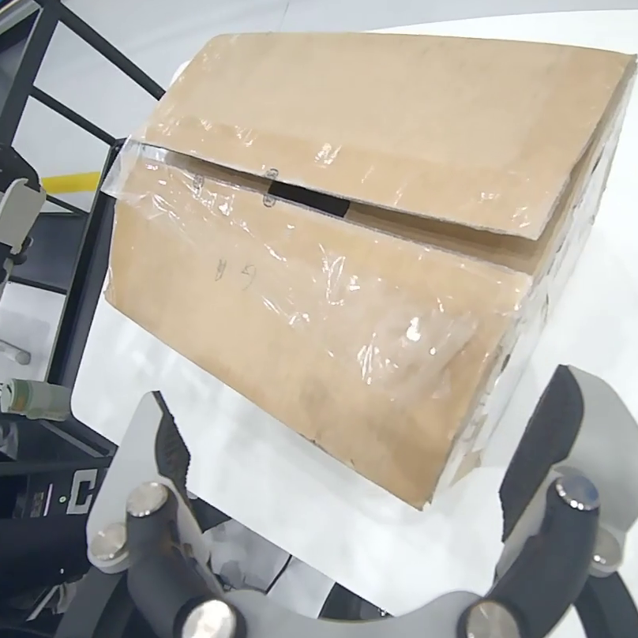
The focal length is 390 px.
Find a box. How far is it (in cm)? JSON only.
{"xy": [365, 251], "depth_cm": 20.6}
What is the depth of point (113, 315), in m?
0.580
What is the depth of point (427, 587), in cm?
33.2
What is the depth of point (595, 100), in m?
0.172
